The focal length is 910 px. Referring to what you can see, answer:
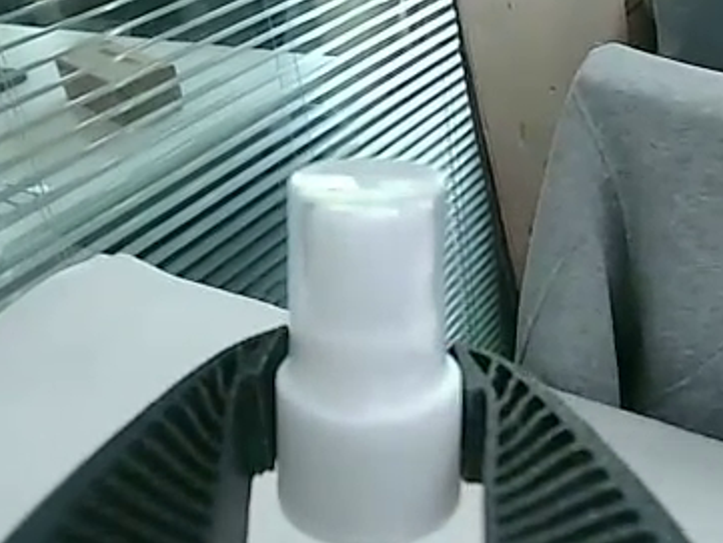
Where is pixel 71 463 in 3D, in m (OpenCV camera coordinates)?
(-0.179, 0.118, 0.576)

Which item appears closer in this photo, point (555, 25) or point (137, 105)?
point (137, 105)

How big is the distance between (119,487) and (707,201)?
0.410 metres

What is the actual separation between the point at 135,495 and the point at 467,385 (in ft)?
0.156

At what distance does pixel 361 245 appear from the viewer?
113mm

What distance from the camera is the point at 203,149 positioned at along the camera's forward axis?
2.894ft

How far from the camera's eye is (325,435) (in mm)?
121

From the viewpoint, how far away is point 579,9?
115.1 cm

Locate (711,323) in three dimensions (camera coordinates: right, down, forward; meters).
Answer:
(0.187, 0.027, 0.491)

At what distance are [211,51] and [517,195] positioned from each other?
44.4 centimetres

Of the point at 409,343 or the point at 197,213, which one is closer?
the point at 409,343

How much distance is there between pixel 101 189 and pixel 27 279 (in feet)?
0.327

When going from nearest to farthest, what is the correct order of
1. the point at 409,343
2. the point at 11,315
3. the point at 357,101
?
the point at 409,343, the point at 11,315, the point at 357,101

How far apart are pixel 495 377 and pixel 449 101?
3.500 feet

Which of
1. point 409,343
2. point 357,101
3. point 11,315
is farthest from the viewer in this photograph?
point 357,101

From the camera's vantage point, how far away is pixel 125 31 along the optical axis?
0.785 meters

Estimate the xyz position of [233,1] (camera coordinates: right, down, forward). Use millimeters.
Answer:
(-125, -262, 867)

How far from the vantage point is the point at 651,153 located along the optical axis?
463mm

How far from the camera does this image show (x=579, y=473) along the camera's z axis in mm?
104

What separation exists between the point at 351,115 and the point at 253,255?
205 mm

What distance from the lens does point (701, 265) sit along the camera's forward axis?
47.6cm

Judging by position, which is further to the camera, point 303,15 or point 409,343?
point 303,15

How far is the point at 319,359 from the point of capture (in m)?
0.120
